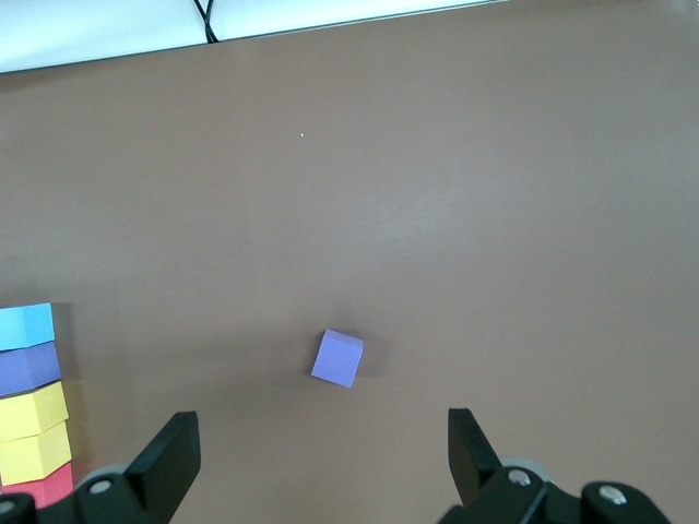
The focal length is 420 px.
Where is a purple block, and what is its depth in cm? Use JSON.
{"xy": [339, 359], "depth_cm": 59.9}
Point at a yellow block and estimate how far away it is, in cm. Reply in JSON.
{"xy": [27, 414], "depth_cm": 60.3}
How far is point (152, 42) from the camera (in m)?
0.650
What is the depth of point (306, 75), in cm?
65.1
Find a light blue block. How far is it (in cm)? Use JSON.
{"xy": [27, 324], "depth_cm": 61.4}
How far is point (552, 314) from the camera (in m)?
0.649
